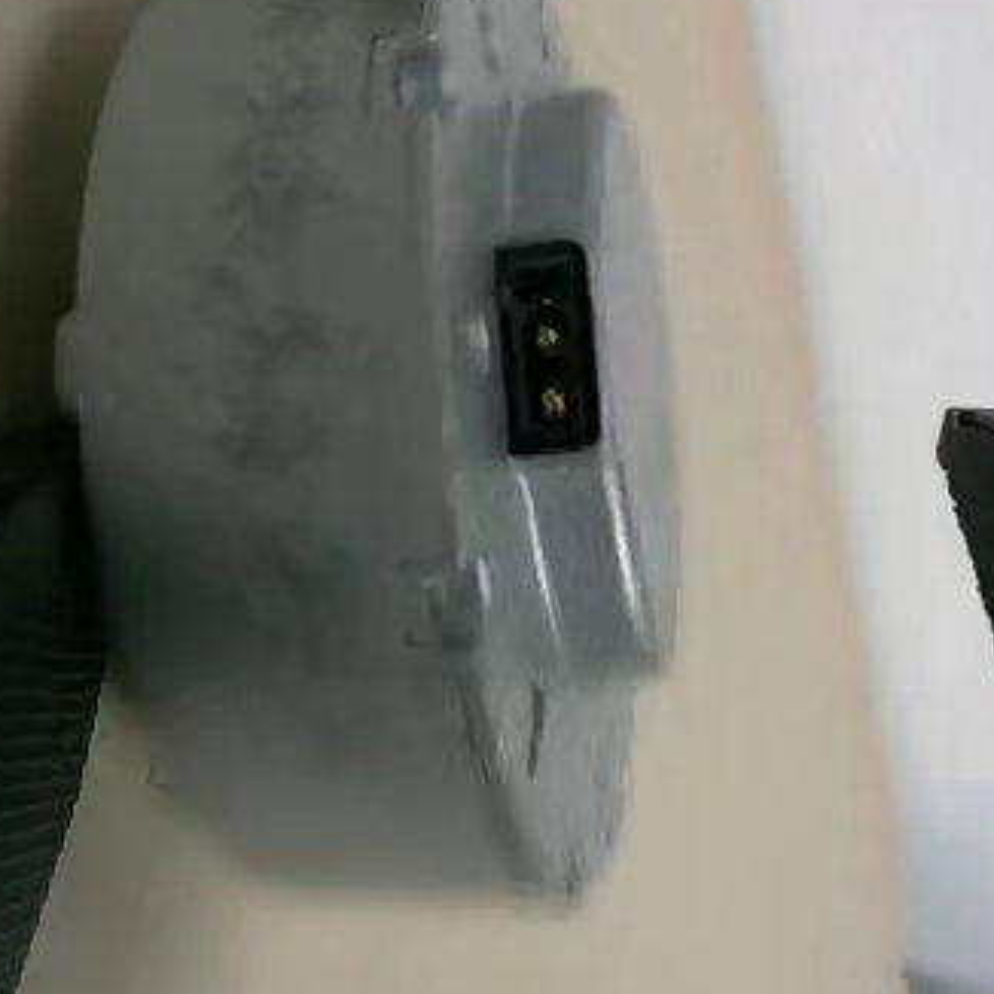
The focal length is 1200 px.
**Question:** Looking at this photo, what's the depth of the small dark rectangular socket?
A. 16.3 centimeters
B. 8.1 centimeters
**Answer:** B. 8.1 centimeters

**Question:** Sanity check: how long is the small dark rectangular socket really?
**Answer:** 1.4 centimeters

